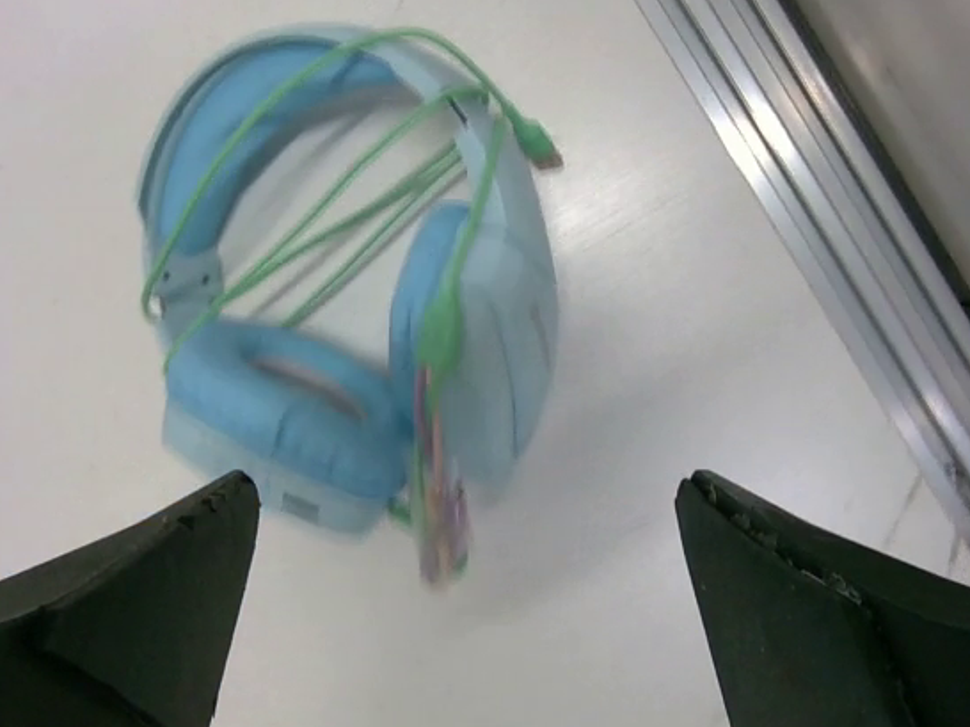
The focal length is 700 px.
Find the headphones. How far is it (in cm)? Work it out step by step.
Location: (473, 326)
Edge pixels: (345, 27), (351, 531)
Size in pixels = sqrt((351 - 345)^2 + (531 - 27)^2) = 504 px
Actual size ≈ 19.9 cm
Depth = focal length * actual size / size in pixels = 700 * 19.9 / 504 = 27.6 cm
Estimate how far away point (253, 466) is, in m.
0.260
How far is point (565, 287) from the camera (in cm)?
34.1
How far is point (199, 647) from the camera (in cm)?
11.5
